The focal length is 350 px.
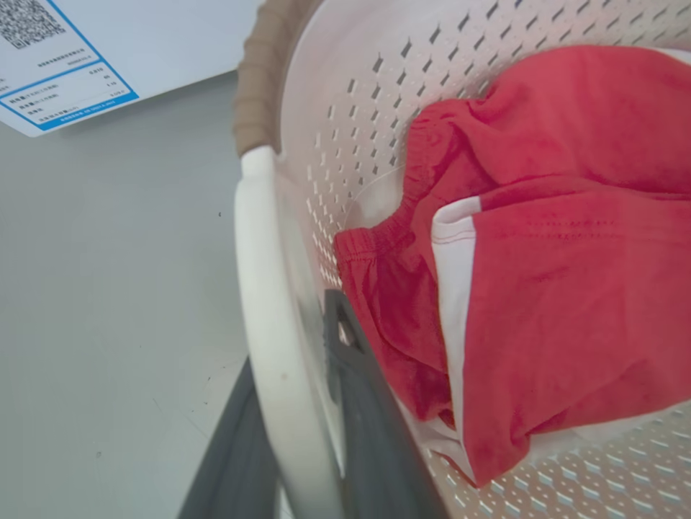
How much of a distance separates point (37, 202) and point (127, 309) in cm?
10.6

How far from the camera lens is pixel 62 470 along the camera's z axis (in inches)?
7.38

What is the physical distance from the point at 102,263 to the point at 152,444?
11.4 centimetres

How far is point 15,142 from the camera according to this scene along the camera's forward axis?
22.0cm

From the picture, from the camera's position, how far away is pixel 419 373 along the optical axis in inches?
6.81

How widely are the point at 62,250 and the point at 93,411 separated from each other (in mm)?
105

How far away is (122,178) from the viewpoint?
212 mm

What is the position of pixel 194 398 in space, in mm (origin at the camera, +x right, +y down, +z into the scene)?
(-85, 78, 191)

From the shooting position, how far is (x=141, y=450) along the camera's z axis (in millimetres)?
188

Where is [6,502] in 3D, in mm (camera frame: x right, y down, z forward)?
(-204, 148, 186)

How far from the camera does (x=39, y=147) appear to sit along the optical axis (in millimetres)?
219

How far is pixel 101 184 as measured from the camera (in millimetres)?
214

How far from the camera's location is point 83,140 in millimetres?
215

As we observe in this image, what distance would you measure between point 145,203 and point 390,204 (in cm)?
15.1

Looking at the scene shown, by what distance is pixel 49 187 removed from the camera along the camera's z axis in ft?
0.71

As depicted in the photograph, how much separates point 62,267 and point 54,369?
64mm

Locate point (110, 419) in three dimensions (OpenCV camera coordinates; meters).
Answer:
(-0.136, 0.093, 0.191)

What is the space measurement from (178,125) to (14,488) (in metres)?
0.24
